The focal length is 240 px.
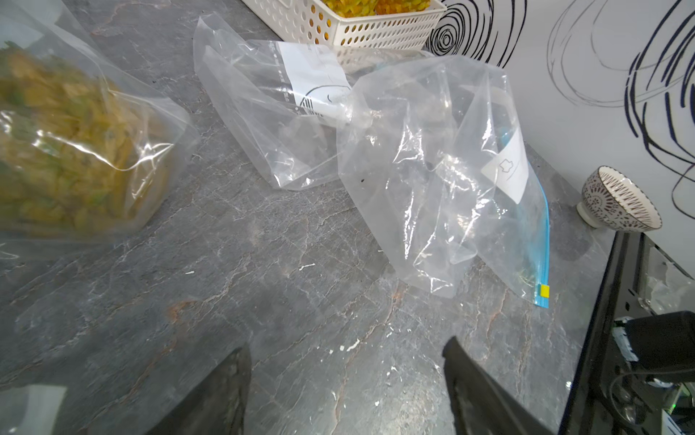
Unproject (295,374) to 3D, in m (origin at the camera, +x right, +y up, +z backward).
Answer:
(-0.036, -0.106, -0.179)

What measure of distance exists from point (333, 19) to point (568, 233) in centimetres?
45.9

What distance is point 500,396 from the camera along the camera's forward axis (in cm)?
6.6

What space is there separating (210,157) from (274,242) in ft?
0.349

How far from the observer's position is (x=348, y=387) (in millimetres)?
185

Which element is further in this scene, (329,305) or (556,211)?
(556,211)

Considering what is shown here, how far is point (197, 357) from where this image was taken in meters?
0.165

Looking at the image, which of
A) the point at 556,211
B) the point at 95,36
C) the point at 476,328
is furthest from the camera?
the point at 556,211

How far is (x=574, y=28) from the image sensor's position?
17.18 inches

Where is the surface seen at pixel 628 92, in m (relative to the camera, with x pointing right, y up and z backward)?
(0.488, 0.206, -0.418)

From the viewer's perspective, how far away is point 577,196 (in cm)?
46.1

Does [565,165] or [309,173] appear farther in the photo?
[565,165]

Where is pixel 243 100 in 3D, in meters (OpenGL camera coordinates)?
(-0.090, 0.099, -0.215)

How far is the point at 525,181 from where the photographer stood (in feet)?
0.730

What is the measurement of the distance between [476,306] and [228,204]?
27.1cm

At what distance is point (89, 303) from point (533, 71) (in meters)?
0.732

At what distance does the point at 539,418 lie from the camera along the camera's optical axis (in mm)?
223

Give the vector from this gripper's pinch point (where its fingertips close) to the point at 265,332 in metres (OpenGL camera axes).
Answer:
(-0.061, -0.030, -0.090)

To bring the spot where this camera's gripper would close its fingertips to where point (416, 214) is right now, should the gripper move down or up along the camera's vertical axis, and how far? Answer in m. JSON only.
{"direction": "up", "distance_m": 0.054}

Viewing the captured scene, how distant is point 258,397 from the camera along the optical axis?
0.541 ft

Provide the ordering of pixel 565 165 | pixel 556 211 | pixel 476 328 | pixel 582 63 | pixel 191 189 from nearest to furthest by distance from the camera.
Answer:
pixel 191 189 → pixel 476 328 → pixel 556 211 → pixel 582 63 → pixel 565 165

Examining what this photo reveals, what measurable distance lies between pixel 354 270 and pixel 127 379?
0.172 meters

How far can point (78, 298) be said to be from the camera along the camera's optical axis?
0.523 feet

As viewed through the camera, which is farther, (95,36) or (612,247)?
(612,247)

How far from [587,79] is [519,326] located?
1.542 feet

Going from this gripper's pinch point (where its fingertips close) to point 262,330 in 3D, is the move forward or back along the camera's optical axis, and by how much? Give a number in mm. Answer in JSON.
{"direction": "forward", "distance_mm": 89}

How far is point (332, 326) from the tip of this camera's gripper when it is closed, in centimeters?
11.3
